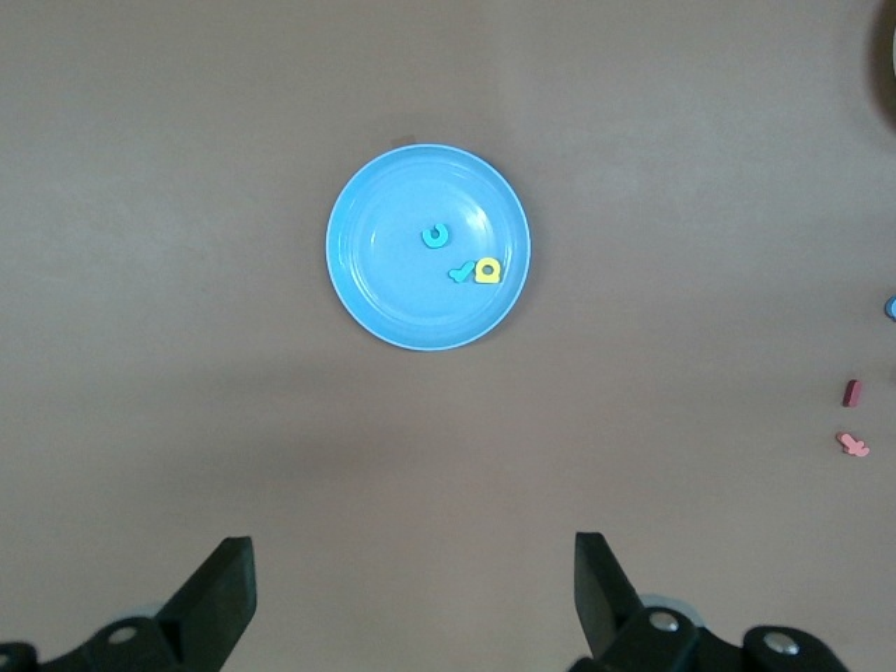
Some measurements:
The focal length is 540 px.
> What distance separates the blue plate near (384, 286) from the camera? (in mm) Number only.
551
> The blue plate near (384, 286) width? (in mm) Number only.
199
